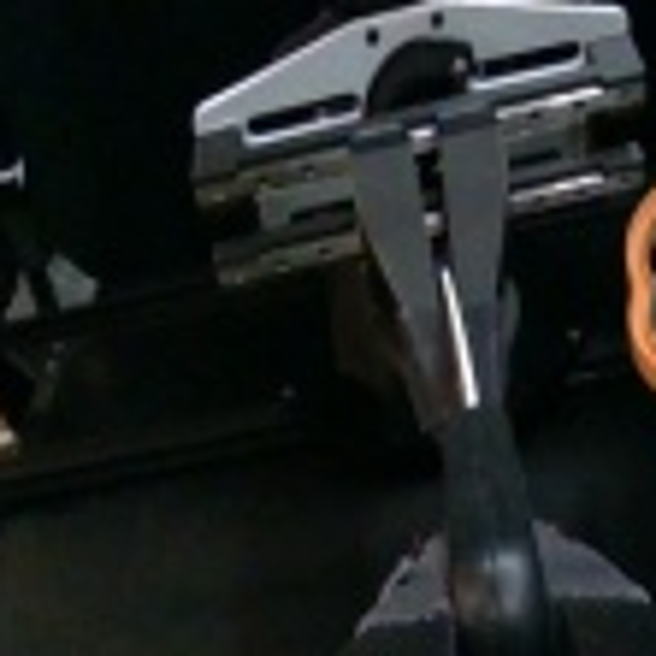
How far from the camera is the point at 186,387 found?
67.8 cm

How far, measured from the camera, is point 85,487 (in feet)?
2.08

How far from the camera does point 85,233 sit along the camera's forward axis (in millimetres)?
734

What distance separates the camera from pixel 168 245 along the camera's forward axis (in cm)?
73.6

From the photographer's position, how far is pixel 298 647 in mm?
502

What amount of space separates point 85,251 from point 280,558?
281 millimetres

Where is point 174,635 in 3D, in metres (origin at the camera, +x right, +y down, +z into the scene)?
(-0.086, 0.131, 0.530)

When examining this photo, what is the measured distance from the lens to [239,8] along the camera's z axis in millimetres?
664

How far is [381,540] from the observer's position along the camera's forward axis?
54.5 cm

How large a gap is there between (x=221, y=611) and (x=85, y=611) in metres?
0.09

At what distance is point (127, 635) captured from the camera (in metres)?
0.54

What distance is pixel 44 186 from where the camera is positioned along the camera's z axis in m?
0.72

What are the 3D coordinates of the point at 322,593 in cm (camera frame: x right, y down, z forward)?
(-0.3, 11.3, 52.5)

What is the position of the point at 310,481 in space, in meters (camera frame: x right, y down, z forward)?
(-0.011, 0.074, 0.599)
